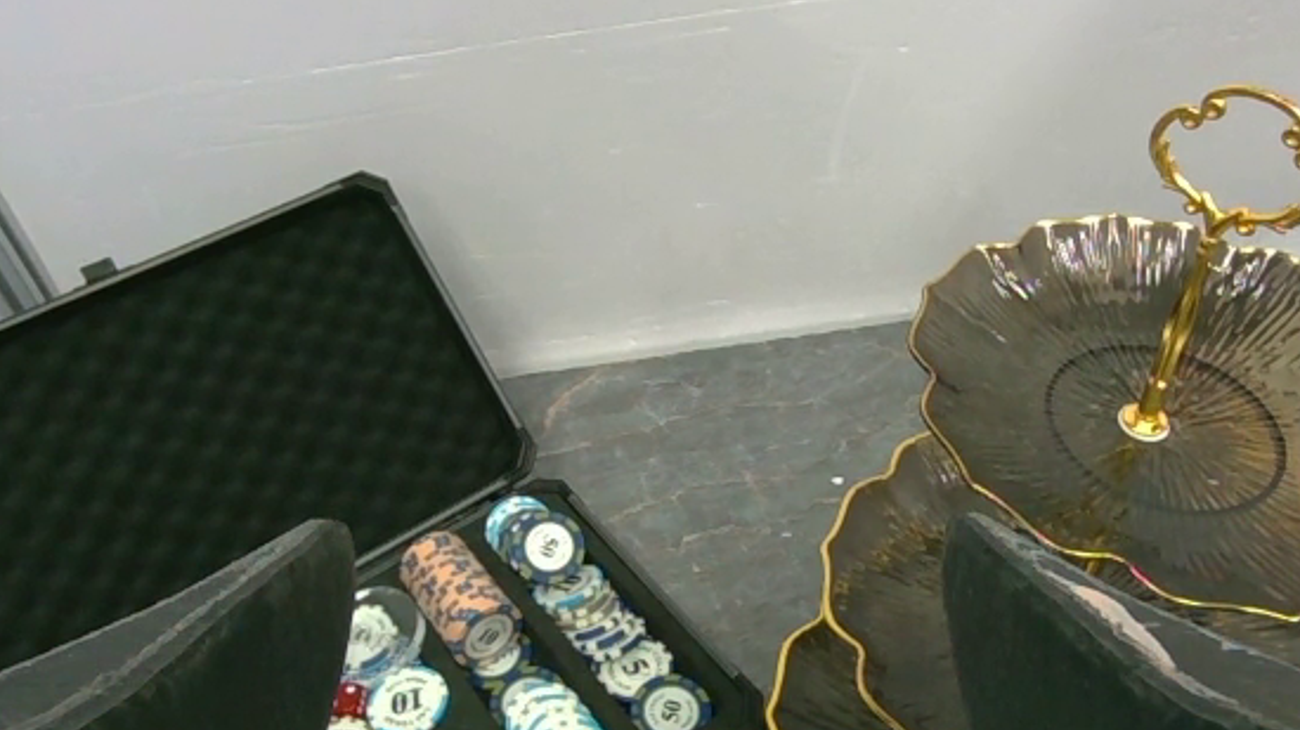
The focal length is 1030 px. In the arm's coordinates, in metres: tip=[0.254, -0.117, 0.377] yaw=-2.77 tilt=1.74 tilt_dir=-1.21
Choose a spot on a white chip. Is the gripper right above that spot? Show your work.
White chip: pixel (410, 700)
Where the gripper would land: below the image
Offset right in the image ≈ -0.148 m
Offset up in the image ≈ 0.184 m
Image right, in the arm's axes = (cos(yaw), sin(yaw)) = (cos(-2.77), sin(-2.77)) = (-0.932, -0.363)
Image up, in the arm's axes = (-sin(yaw), cos(yaw)) = (0.363, -0.932)
Move = offset right × image right + offset up × image up = -0.148 × (-0.932, -0.363) + 0.184 × (0.363, -0.932) = (0.205, -0.118) m
New position = tip + move = (0.254, -0.117) + (0.205, -0.118) = (0.459, -0.235) m
Length of the move = √(0.205² + (-0.118)²) = 0.237 m
Lined up (within 0.02 m)? 0.237 ≥ 0.02, so no
